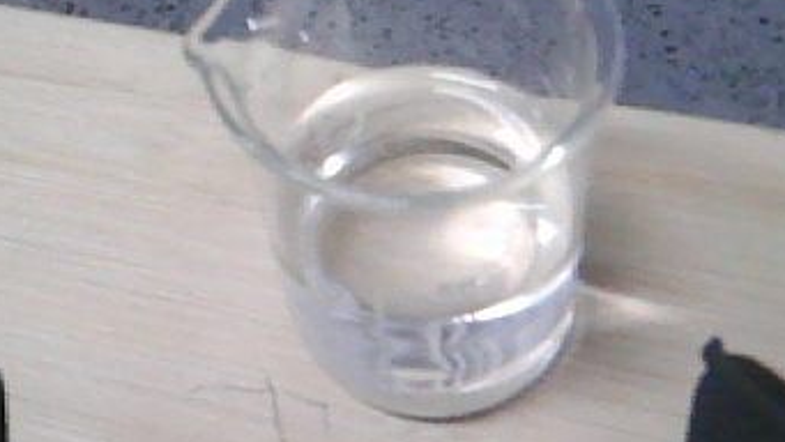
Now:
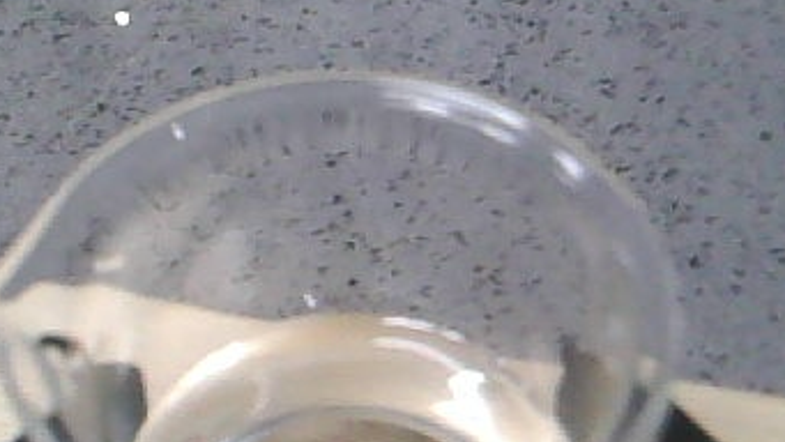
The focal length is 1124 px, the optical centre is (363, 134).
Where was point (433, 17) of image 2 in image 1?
out of view
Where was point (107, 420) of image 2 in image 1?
moved
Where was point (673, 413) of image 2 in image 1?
on the gripper
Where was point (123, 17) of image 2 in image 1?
out of view
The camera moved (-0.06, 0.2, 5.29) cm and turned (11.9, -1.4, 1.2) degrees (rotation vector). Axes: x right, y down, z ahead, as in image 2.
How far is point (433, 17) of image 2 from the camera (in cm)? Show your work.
In image 1: out of view, so can't triangulate
Depth ≈ 25.0 cm
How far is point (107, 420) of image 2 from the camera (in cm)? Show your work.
In image 1: it moved, so can't triangulate
Depth ≈ 9.9 cm
